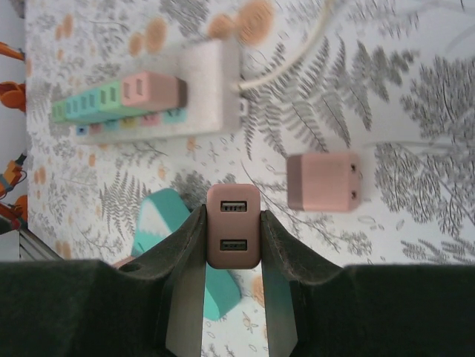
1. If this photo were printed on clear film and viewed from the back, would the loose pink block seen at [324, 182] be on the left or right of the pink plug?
Left
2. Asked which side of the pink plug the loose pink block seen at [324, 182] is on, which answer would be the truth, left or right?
Right
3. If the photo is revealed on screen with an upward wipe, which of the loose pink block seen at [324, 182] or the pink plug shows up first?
The pink plug
